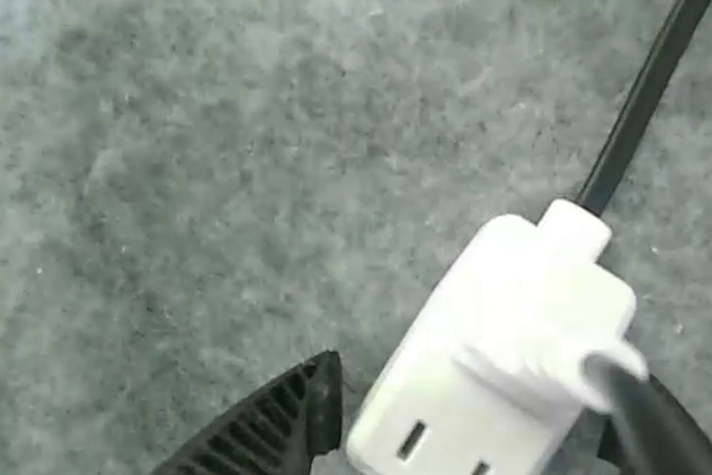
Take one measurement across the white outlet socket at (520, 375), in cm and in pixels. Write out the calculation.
Real span ≈ 3.5 cm
Edge pixels: (425, 304), (577, 418)
Span in the image = √((577 − 425)² + (418 − 304)²) = 190 px
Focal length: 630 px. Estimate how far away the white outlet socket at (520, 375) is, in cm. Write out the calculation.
Depth = focal length × real span ÷ span in the image = 630 × 3.5 ÷ 190 = 11.6 cm
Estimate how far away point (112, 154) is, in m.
0.139
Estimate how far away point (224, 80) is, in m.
0.136
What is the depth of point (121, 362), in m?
0.138
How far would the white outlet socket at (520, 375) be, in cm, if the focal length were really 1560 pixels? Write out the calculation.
Depth = focal length × real span ÷ span in the image = 1560 × 3.5 ÷ 190 = 28.7 cm
